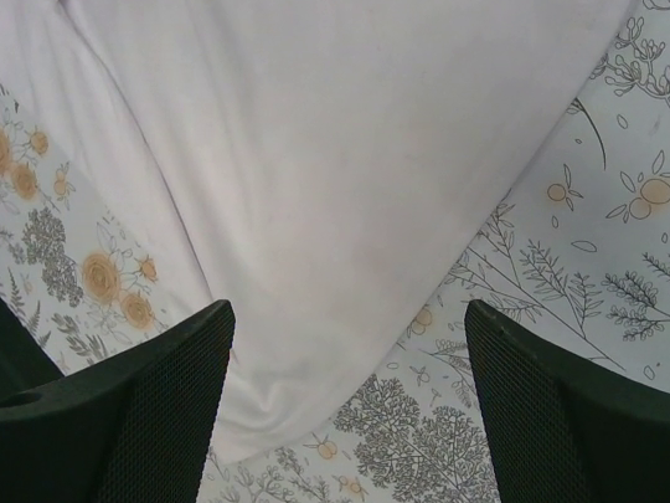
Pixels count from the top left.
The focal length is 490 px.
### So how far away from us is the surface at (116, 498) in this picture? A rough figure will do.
8 centimetres

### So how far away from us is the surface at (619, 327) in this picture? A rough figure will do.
23 centimetres

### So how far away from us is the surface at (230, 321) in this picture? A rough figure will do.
15 centimetres

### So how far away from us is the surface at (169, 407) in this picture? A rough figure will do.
10 centimetres

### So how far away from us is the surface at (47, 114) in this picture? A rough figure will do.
37 centimetres

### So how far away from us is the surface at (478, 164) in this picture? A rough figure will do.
25 centimetres

